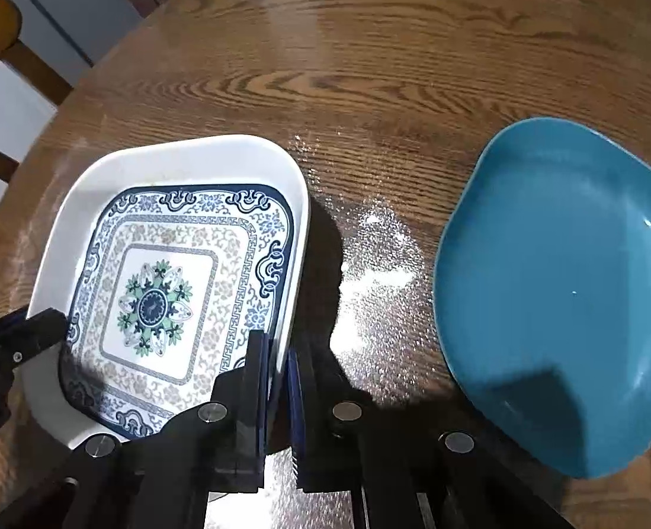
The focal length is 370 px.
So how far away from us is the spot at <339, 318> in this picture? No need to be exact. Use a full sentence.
From where the picture was taken, the spot at <339, 318> is about 14 centimetres away.

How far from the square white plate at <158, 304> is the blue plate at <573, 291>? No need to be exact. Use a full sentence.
The distance of the blue plate at <573, 291> from the square white plate at <158, 304> is about 17 centimetres.

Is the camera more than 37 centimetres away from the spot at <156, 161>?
No

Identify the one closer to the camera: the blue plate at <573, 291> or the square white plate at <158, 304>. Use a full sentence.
Of the two, the blue plate at <573, 291> and the square white plate at <158, 304>, the one nearest the camera is the blue plate.

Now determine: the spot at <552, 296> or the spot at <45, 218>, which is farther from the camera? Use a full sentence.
Between the spot at <552, 296> and the spot at <45, 218>, the greater distance from the camera belongs to the spot at <45, 218>.

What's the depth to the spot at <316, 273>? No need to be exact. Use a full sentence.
In this image, the depth of the spot at <316, 273> is roughly 15 centimetres.

